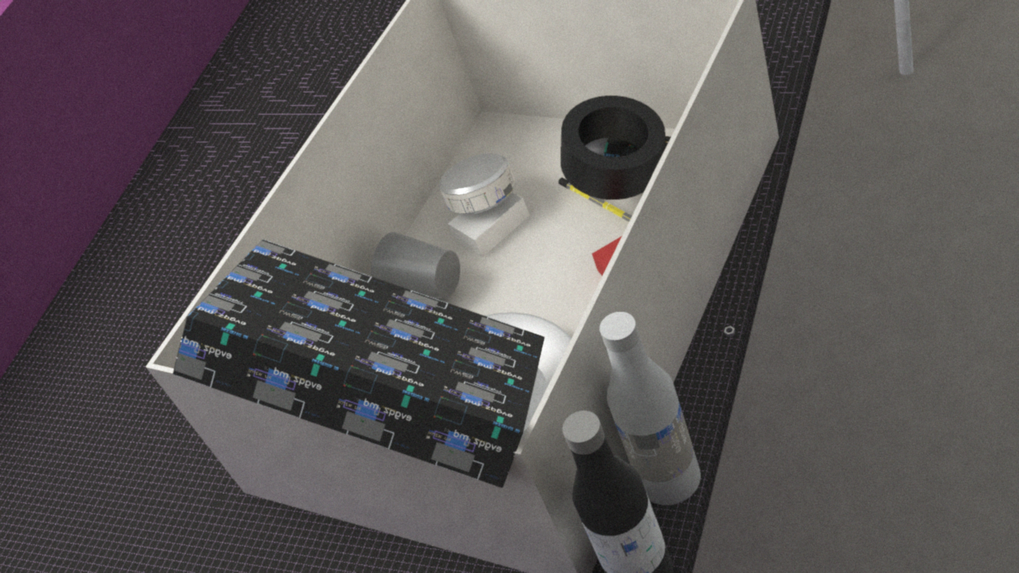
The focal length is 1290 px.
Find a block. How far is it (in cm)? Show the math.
Pixel: (489, 224)
Edges: (461, 243), (516, 195)
Span in the image = sqrt((516 - 461)^2 + (243 - 195)^2) = 73 px
Physical span: about 8.5 cm
Depth = focal length * physical span / span in the image = 1290 * 8.5 / 73 = 150.2 cm
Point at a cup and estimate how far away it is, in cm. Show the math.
Pixel: (416, 266)
Edges: (375, 251), (458, 279)
Span in the image = sqrt((458 - 375)^2 + (279 - 251)^2) = 88 px
Physical span: about 9.8 cm
Depth = focal length * physical span / span in the image = 1290 * 9.8 / 88 = 143.7 cm
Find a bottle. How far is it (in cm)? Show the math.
Pixel: (648, 415)
Edges: (613, 418), (677, 397)
Span in the image = sqrt((677 - 613)^2 + (418 - 397)^2) = 67 px
Physical span: about 5.8 cm
Depth = focal length * physical span / span in the image = 1290 * 5.8 / 67 = 111.7 cm
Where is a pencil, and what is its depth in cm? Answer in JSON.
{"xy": [596, 201], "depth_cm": 149.0}
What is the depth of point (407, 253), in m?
1.427
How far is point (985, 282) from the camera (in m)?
2.288
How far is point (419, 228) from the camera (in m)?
1.555
